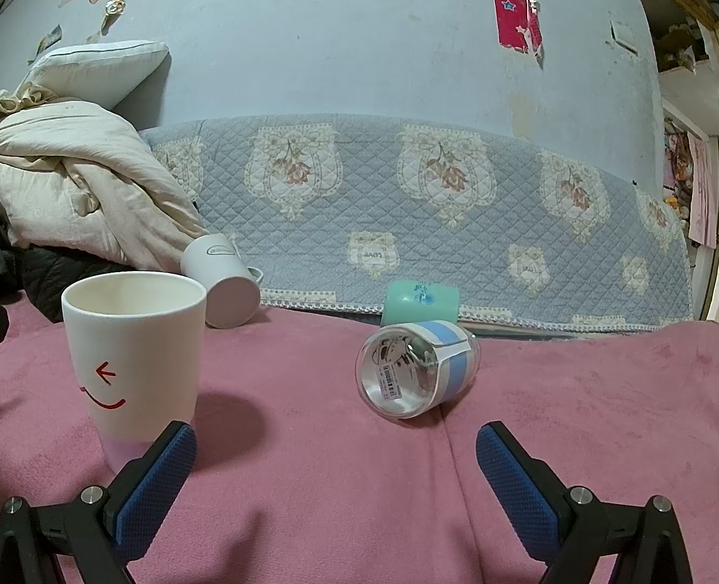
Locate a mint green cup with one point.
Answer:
(420, 299)

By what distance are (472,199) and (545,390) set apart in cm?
39.0

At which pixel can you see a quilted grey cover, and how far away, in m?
[420,214], 0.581 m

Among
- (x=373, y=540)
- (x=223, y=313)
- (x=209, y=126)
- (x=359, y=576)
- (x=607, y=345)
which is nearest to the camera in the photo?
(x=359, y=576)

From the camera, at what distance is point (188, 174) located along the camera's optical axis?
0.606 metres

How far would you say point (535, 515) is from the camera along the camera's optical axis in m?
0.061

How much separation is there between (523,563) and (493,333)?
16.21 inches

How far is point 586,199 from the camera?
0.567m

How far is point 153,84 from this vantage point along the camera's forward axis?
63.8 centimetres

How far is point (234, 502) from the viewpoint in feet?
0.476

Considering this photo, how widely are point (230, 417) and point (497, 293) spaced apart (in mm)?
480

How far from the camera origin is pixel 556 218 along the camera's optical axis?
0.570 m

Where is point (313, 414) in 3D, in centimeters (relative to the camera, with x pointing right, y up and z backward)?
(-3.5, -9.4, -24.3)

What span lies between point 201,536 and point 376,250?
19.89 inches

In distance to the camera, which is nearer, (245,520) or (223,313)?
(245,520)

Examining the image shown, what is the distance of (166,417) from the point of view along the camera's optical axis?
13.2 centimetres

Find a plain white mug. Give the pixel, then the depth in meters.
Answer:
[222, 282], 0.339 meters

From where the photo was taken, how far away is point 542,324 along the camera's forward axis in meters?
0.516

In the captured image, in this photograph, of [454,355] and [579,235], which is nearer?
[454,355]

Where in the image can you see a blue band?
[455,375]

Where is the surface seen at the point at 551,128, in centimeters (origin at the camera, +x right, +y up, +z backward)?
(45.1, 39.3, -62.2)
